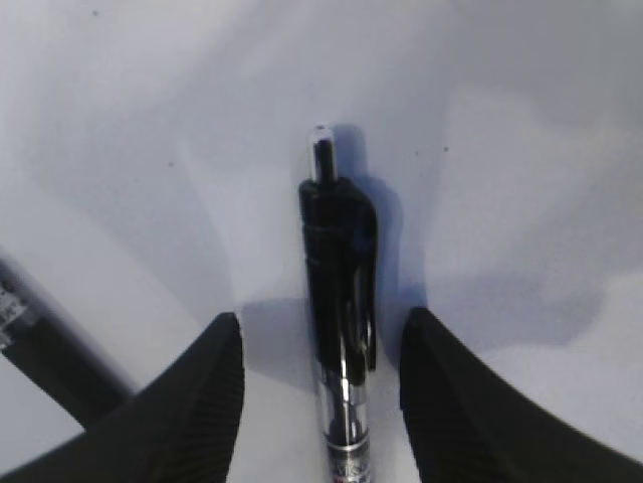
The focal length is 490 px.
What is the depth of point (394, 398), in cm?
12.4
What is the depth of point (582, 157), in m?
0.096
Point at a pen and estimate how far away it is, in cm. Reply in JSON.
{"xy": [338, 213], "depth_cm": 9.8}
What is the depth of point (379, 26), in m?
0.091
